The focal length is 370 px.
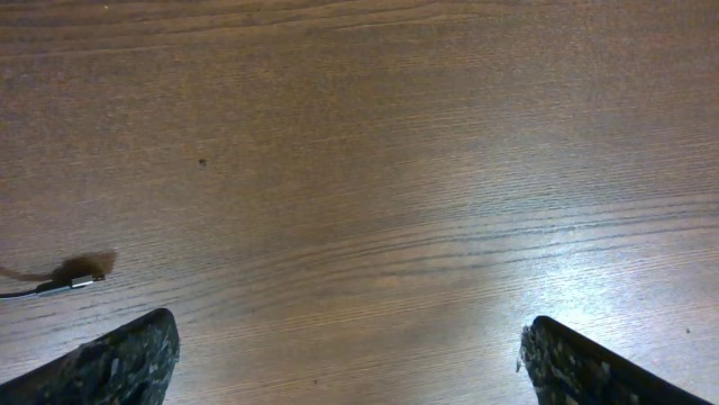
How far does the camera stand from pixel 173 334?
9.3 cm

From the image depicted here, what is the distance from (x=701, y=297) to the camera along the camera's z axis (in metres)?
0.30

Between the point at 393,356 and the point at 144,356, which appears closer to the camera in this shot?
the point at 144,356

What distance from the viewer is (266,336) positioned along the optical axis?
0.25 metres

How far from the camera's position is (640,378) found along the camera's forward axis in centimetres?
6.4

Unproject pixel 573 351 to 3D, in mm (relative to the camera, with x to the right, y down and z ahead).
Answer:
(46, 32, 78)

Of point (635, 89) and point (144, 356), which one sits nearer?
point (144, 356)

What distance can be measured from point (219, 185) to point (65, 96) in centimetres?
9.3

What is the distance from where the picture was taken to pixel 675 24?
23.4 centimetres

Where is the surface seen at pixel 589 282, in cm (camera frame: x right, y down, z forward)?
(17.7, 6.1, 27.9)

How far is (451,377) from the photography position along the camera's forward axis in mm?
286

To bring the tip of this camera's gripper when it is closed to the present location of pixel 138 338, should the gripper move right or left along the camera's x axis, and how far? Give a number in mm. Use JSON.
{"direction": "left", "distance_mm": 46}

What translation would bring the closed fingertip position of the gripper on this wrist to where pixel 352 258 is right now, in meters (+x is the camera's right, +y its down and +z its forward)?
(-0.005, 0.003, 0.151)

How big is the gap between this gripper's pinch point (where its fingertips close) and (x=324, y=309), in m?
0.17

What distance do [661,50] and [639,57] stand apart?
0.050 ft

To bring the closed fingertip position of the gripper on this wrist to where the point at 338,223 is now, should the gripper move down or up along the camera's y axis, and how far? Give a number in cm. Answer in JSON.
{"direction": "up", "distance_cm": 2.1}

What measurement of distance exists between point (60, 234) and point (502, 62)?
28.9cm

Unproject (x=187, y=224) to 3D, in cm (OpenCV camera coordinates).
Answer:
(-10.8, 1.3, 22.6)

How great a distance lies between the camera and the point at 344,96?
0.715 feet

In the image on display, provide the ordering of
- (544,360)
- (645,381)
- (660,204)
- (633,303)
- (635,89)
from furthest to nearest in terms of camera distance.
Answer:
1. (633,303)
2. (660,204)
3. (635,89)
4. (544,360)
5. (645,381)

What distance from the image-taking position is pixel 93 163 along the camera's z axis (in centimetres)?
20.9

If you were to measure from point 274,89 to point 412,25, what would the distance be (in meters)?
0.09

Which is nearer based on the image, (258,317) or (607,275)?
(258,317)

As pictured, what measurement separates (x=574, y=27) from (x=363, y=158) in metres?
0.15

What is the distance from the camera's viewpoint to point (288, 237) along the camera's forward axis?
0.24m

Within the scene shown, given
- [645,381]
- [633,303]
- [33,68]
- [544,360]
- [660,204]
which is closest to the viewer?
[645,381]
